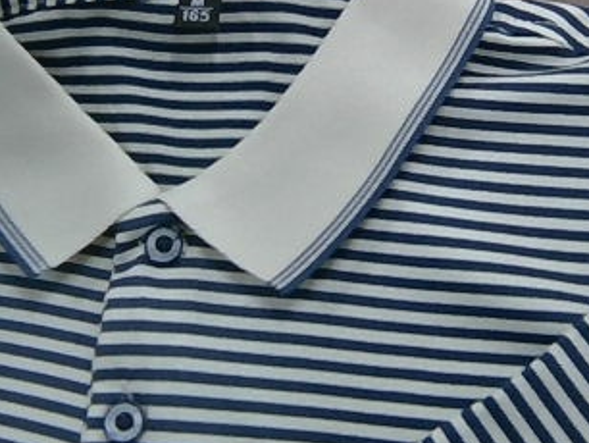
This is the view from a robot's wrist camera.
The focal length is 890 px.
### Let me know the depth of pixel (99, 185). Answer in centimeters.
27 cm

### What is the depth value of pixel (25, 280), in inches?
11 in

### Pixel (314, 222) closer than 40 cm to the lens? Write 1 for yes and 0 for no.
1

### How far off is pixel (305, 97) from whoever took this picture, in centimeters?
26 cm

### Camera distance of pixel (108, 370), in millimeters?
254 mm

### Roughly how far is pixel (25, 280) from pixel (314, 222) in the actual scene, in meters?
0.09 m

